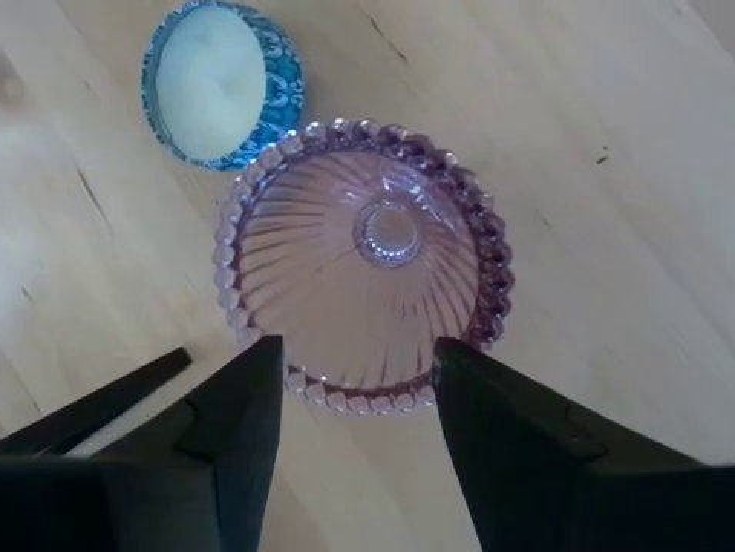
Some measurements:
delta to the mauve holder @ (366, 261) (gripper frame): right: 0.3 centimetres, up: 1.2 centimetres, forward: 3.1 centimetres
